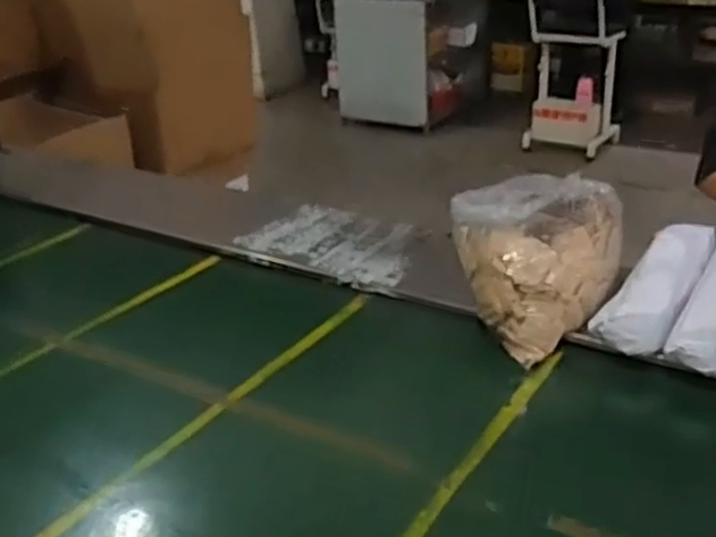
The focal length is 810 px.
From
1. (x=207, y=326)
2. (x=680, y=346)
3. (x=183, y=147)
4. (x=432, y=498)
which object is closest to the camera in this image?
(x=432, y=498)

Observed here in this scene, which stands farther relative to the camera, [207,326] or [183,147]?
[183,147]

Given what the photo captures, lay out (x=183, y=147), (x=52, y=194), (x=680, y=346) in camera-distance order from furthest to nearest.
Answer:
1. (x=183, y=147)
2. (x=52, y=194)
3. (x=680, y=346)

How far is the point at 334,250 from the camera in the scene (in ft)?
5.09

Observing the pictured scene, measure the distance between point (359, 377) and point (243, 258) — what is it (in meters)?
0.32

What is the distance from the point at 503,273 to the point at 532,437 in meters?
0.26

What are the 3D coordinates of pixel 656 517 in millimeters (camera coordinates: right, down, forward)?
(429, 357, 1145)

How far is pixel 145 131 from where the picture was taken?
2745mm

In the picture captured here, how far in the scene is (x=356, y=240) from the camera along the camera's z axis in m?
1.59

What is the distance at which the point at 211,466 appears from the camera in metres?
1.01

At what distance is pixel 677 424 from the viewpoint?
117.0cm

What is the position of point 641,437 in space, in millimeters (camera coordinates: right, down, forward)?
(421, 251, 1186)

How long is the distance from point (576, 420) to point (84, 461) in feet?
2.38

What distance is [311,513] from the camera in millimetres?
963

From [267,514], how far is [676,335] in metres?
0.61

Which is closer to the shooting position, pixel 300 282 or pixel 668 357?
pixel 668 357

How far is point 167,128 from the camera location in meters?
2.78

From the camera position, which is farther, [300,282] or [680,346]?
[300,282]

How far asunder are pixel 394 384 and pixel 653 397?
52.0 centimetres

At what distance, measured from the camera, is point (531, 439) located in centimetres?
122.8

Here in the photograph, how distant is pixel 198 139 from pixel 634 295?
2.00 meters

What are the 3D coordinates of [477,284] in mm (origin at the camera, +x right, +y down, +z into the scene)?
(183, 24, 1241)

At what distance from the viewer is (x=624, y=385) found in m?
1.22
